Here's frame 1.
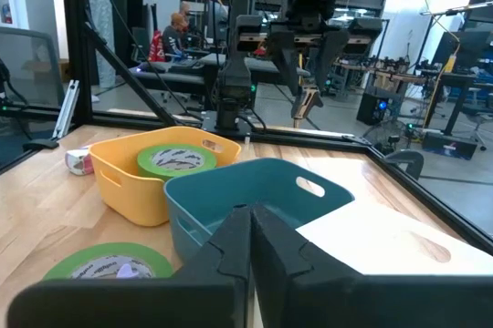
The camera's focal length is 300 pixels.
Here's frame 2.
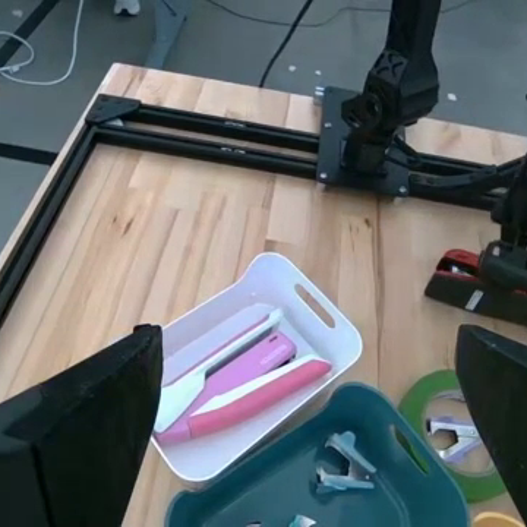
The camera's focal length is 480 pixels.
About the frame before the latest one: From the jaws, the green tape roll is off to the left as seen in the photo.
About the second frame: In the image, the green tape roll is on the right.
